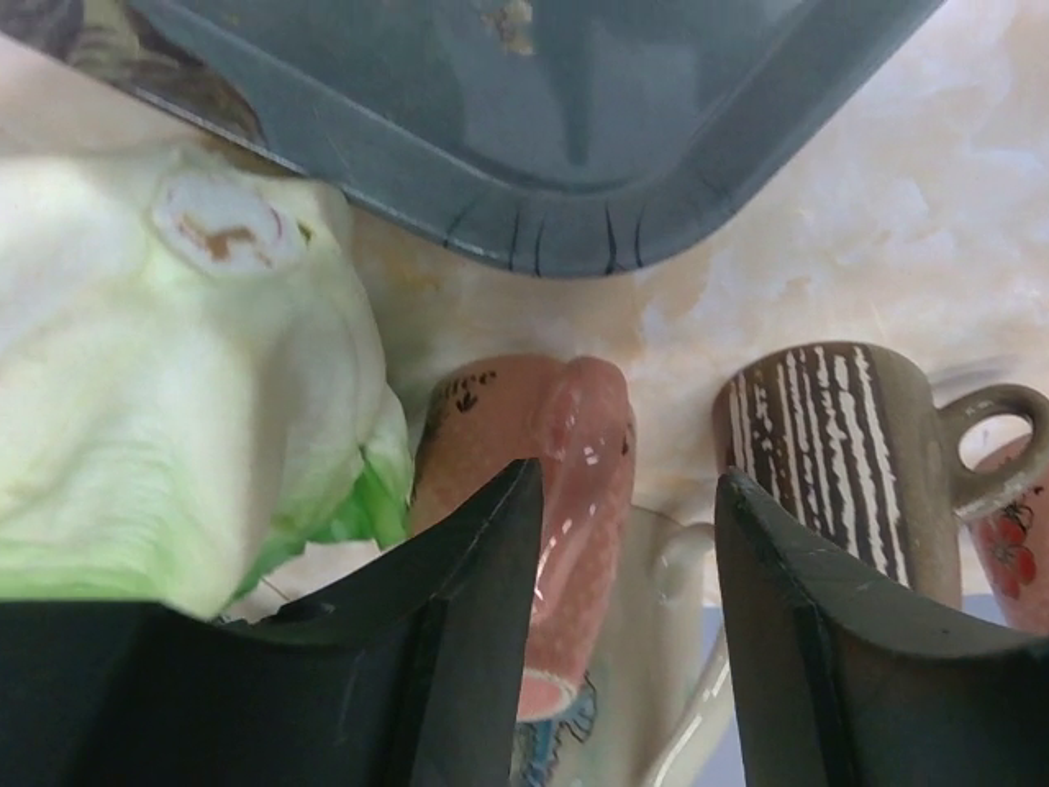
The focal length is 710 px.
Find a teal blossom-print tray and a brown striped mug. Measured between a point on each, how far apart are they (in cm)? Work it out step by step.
Teal blossom-print tray: at (572, 99), depth: about 14.4 cm
Brown striped mug: at (835, 443), depth: about 18.2 cm
Offset in the image plane: about 9.7 cm
Depth offset = 18.2 - 14.4 = 3.8 cm
Total distance = sqrt(offset in the image plane^2 + depth offset^2) = sqrt(9.7^2 + 3.8^2) = 10.4 cm
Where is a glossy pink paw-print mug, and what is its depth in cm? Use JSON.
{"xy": [548, 433], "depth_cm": 18.9}
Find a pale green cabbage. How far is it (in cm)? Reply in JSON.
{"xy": [113, 361], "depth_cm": 11.0}
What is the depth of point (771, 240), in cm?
17.4
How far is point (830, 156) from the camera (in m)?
0.15
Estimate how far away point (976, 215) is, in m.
0.17
